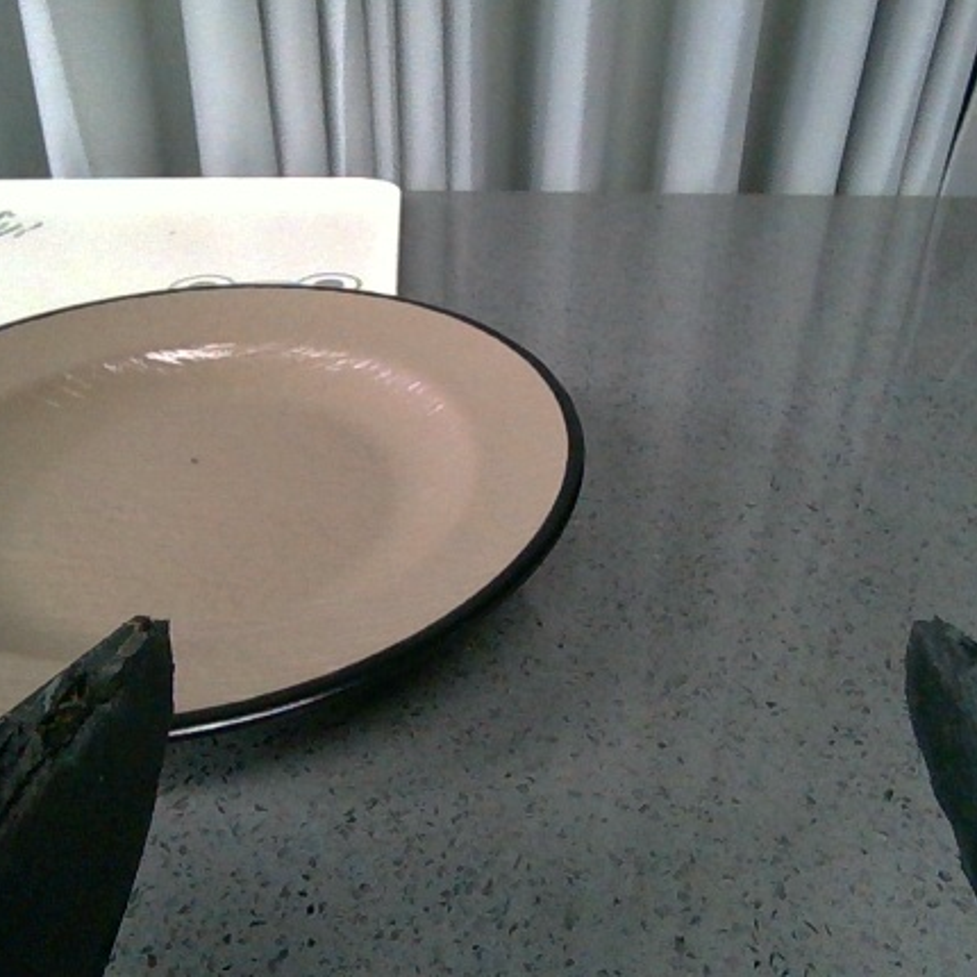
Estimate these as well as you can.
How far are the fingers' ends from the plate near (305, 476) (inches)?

8.2

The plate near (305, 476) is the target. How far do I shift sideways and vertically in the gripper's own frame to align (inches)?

left: 2.2 / down: 3.6

